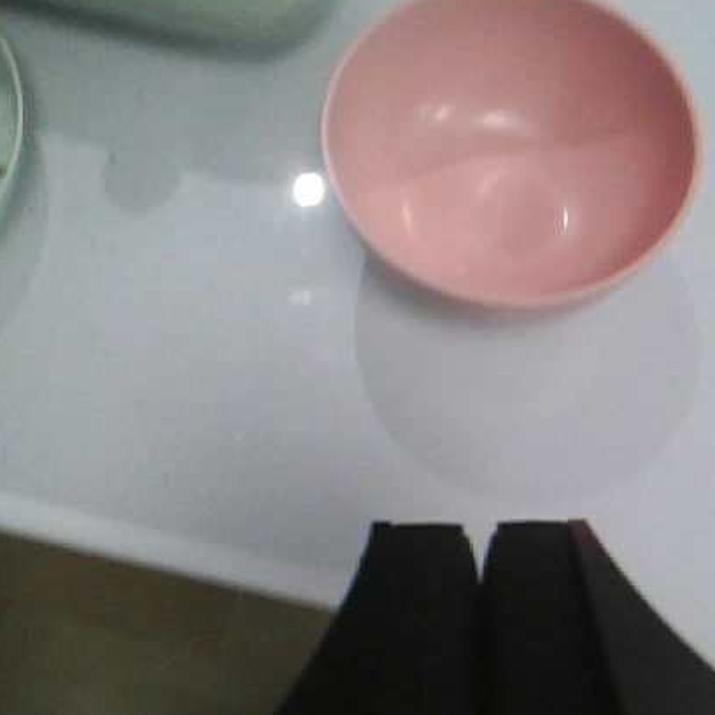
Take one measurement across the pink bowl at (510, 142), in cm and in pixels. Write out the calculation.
Real size ≈ 13.2 cm
Opposite edges: (323, 142), (696, 142)
Size in pixels = 696 - 323 = 373 px
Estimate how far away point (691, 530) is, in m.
0.32
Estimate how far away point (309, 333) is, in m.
0.34
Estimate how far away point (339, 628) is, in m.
0.09
